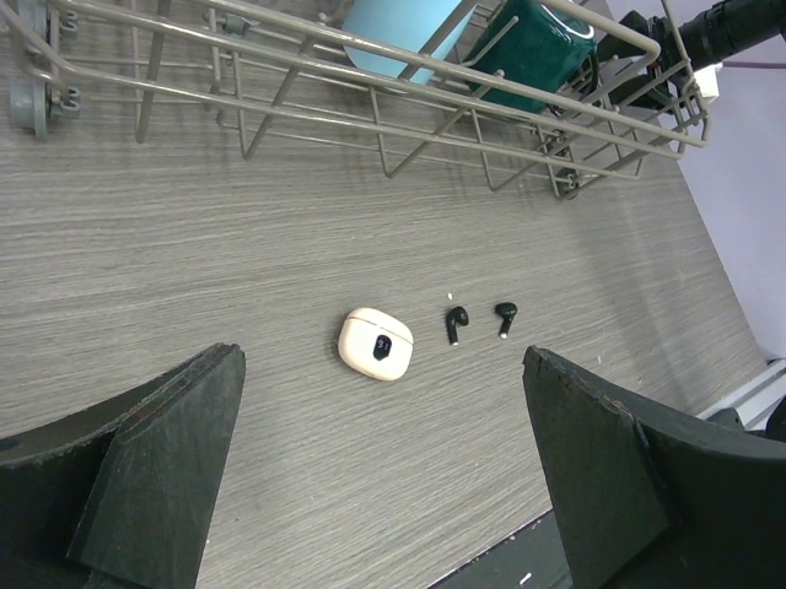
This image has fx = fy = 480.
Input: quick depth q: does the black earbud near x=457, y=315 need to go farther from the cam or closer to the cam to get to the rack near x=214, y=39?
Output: closer
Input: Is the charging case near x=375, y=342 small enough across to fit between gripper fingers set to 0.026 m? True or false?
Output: false
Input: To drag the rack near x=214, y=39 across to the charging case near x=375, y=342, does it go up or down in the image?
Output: down
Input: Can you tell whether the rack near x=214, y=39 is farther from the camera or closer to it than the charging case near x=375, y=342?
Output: closer
